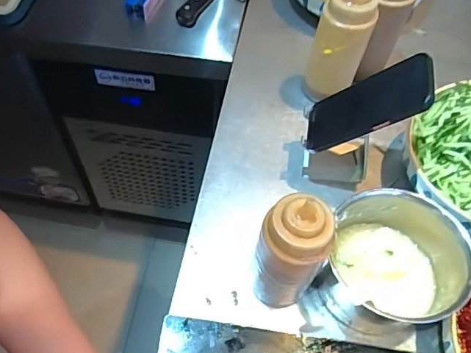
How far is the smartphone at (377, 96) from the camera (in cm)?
51.7
